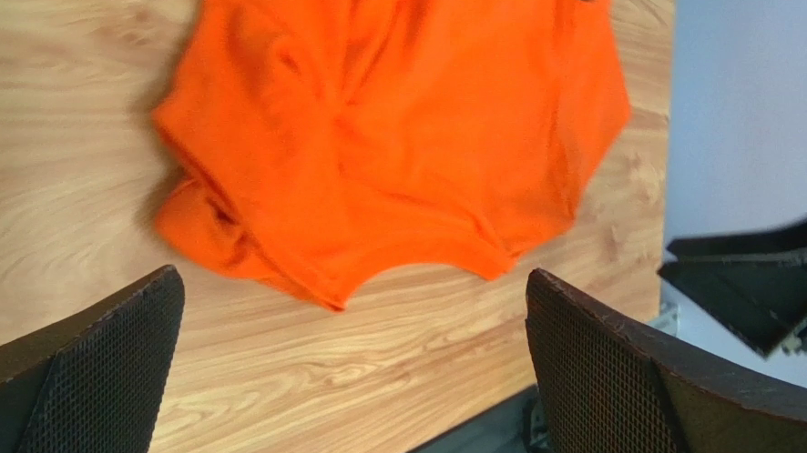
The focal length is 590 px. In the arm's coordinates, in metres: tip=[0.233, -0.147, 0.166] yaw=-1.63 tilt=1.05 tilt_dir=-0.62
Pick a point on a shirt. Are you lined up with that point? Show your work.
Shirt: at (394, 75)
Spot straight below the gripper: (109, 229)
Gap right in the image ≈ 0.169 m
Gap up in the image ≈ 0.087 m
Image right, in the arm's axes = (cos(yaw), sin(yaw)) = (cos(-1.63), sin(-1.63)) = (-0.059, -0.998)
Image up, in the arm's axes = (-sin(yaw), cos(yaw)) = (0.998, -0.059)
Move = gap right × image right + gap up × image up = 0.169 × (-0.059, -0.998) + 0.087 × (0.998, -0.059) = (0.077, -0.174) m
Goal = tip + move = (0.233, -0.147) + (0.077, -0.174) = (0.310, -0.321) m
Length of the move = √(0.077² + (-0.174)²) = 0.190 m
Lined up (within 0.02 m)? 0.190 ≥ 0.02, so no
